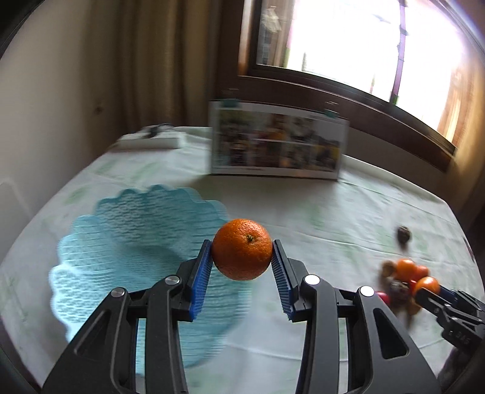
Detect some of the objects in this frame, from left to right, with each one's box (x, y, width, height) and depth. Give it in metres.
1. blue scalloped bowl: [49, 185, 201, 189]; 0.212 m
2. white power strip: [109, 131, 77, 20]; 0.422 m
3. photo calendar board: [210, 101, 139, 78]; 0.336 m
4. small brown fruit: [381, 260, 15, 17]; 0.193 m

